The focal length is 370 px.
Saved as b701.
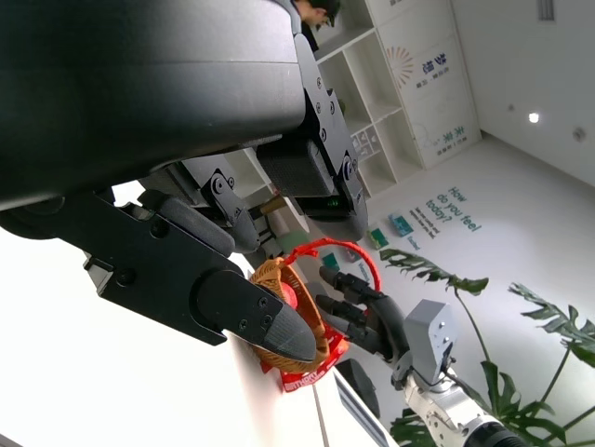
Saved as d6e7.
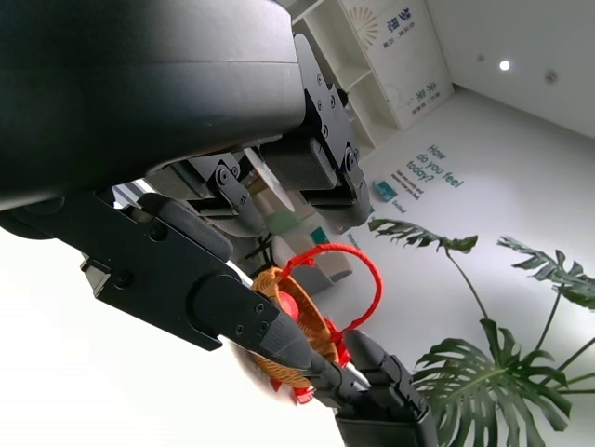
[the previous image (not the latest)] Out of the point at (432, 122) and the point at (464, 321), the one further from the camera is the point at (432, 122).
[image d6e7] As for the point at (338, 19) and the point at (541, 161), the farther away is the point at (338, 19).
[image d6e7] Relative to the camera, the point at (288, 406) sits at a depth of 1.8 ft.
